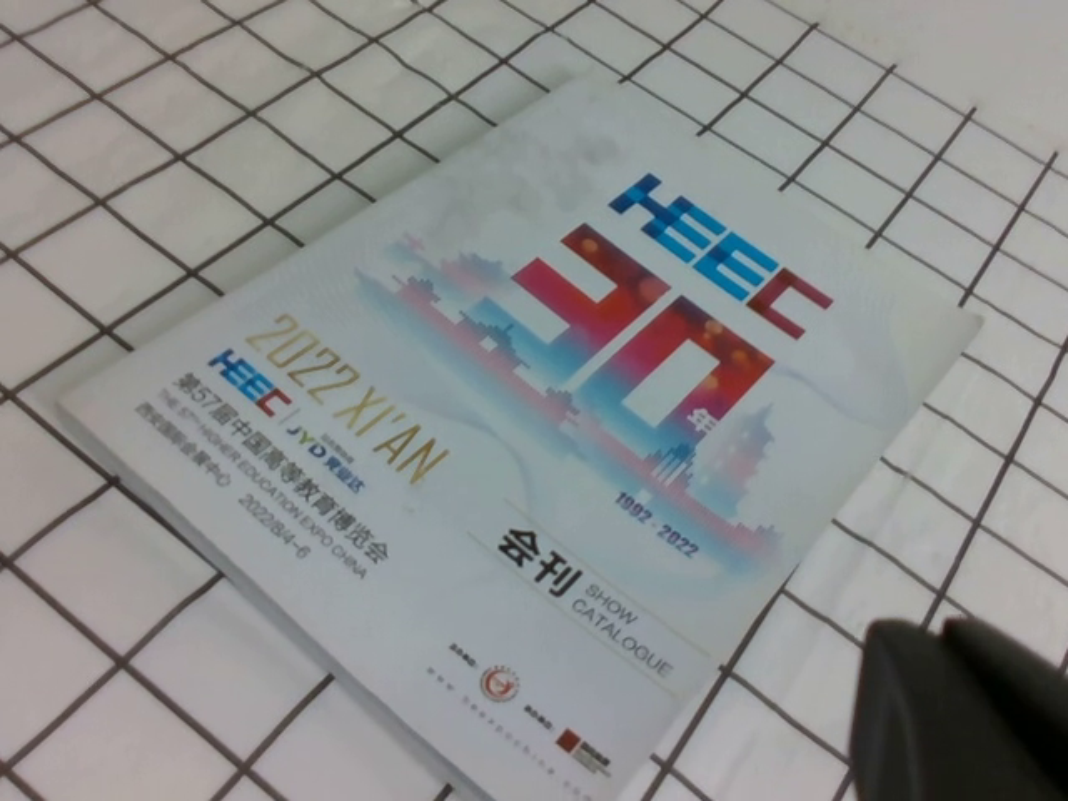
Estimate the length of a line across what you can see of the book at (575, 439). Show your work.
Real span ≈ 21.0 cm
Edges: (322, 236), (771, 596)
Span in the image = √((771 − 322)² + (596 − 236)²) = 576 px
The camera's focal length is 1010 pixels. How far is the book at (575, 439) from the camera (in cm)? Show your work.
Distance = focal length × real span / span in the image = 1010 × 21.0 / 576 = 36.8 cm
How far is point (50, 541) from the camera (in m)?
0.31
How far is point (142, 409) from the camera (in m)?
0.33
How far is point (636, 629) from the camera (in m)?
0.32
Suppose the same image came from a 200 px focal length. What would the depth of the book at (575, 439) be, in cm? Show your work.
Distance = focal length × real span / span in the image = 200 × 21.0 / 576 = 7.3 cm
